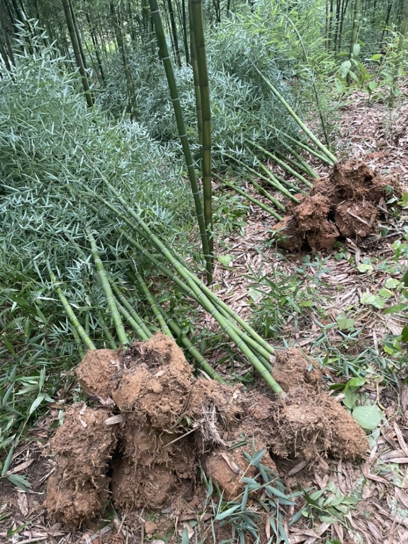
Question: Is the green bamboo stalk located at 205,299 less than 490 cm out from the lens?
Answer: Yes.

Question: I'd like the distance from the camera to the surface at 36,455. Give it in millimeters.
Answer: Approximately 2272 mm.

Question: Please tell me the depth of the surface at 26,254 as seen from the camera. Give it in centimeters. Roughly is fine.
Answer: Its depth is about 284 cm.

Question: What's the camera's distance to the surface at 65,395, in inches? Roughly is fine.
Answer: Estimated at 99 in.

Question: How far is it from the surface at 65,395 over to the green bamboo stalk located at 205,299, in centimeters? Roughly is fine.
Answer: 85 cm

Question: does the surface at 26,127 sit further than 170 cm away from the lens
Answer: Yes.

